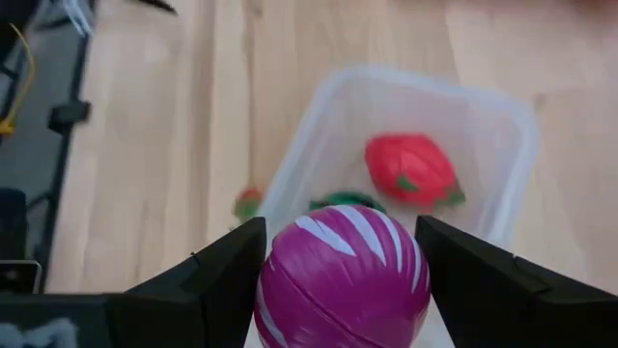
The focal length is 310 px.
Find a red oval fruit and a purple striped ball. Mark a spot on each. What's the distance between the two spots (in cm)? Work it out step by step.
Red oval fruit: at (409, 166), depth ≈ 20.2 cm
Purple striped ball: at (343, 280), depth ≈ 7.5 cm
Difference in the image plane ≈ 6.5 cm
Depth difference = 20.2 - 7.5 = 12.7 cm
Total distance = √(difference in the image plane² + depth difference²) = √(6.5² + 12.7²) = 14.3 cm
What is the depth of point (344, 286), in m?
0.074
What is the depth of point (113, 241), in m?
0.306
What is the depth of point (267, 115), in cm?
30.1
